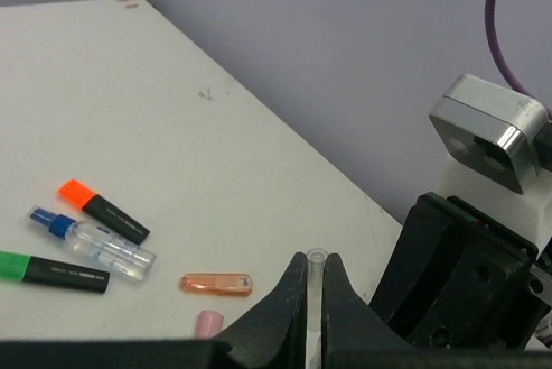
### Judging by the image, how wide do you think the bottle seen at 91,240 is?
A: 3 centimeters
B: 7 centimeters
A

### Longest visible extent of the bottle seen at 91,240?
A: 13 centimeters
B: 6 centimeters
A

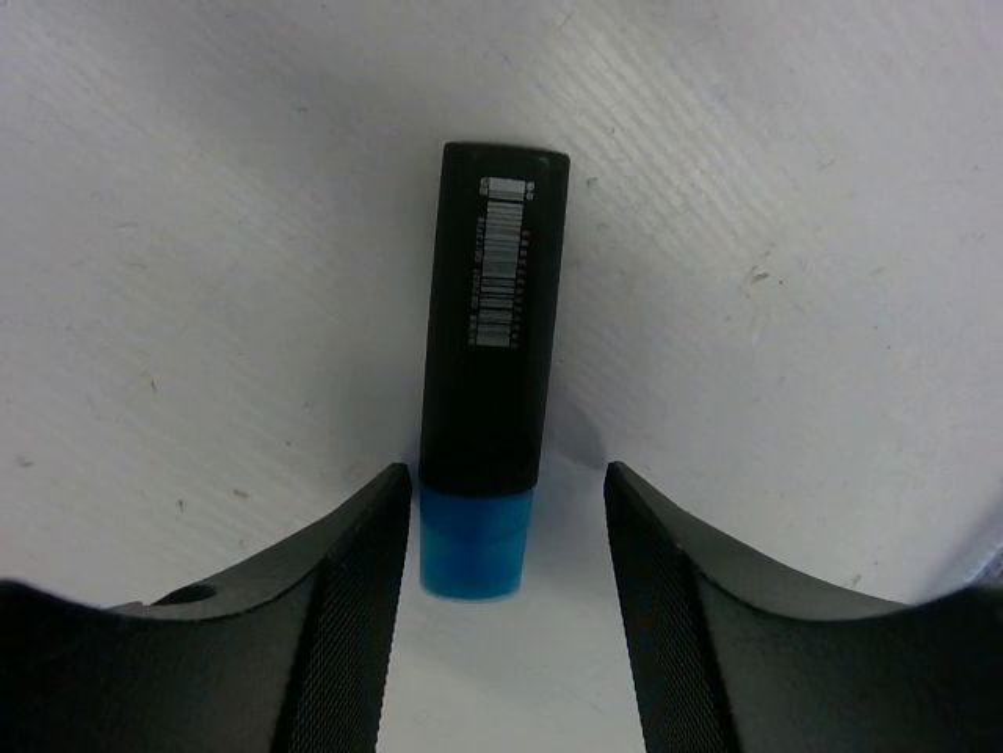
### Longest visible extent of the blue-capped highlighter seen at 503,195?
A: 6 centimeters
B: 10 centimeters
B

